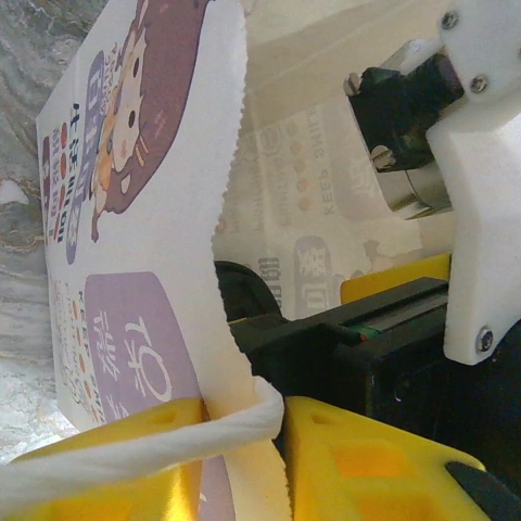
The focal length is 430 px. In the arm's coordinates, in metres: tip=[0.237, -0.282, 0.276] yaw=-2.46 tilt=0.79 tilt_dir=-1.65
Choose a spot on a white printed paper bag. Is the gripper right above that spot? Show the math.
White printed paper bag: at (144, 217)
Spot straight below the gripper: (147, 382)
Offset right in the picture: about -0.011 m
Offset up in the picture: about 0.049 m
Picture right, in the arm's axes = (cos(yaw), sin(yaw)) = (cos(-2.46), sin(-2.46)) = (-0.777, -0.630)
Picture up, in the arm's axes = (-sin(yaw), cos(yaw)) = (0.630, -0.777)
Move = offset right * picture right + offset up * picture up = -0.011 * (-0.777, -0.630) + 0.049 * (0.630, -0.777) = (0.039, -0.031) m
Goal = tip + move = (0.237, -0.282) + (0.039, -0.031) = (0.276, -0.313) m
Length of the move = sqrt(0.039^2 + (-0.031)^2) = 0.050 m
Lined up (within 0.02 m)? 0.050 >= 0.02, so no
